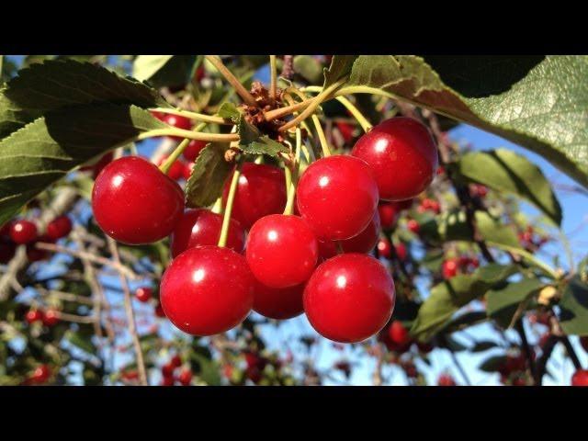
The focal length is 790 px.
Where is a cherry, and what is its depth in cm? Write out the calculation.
Position in the image: (207, 290)
Endpoints: (163, 308), (250, 273)
Span in pixels = √((250 − 163)² + (308 − 273)²) = 94 px
Actual span ≈ 2.2 cm
Distance = focal length × actual span / span in pixels = 790 × 2.2 / 94 = 18.5 cm
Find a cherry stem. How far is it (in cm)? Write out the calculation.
Position in the image: (229, 208)
Endpoints: (220, 246), (238, 164)
Span in pixels = √((238 − 220)² + (246 − 164)²) = 84 px
Actual span ≈ 2.1 cm
Distance = focal length × actual span / span in pixels = 790 × 2.1 / 84 = 19.8 cm
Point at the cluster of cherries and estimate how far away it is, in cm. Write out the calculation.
Position in the image: (277, 240)
Endpoints: (108, 234), (425, 187)
Span in pixels = √((425 − 108)² + (234 − 187)²) = 320 px
Actual span ≈ 7.8 cm
Distance = focal length × actual span / span in pixels = 790 × 7.8 / 320 = 19.3 cm
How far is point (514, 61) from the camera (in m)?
0.183
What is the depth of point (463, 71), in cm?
18.4
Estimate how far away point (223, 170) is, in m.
0.215
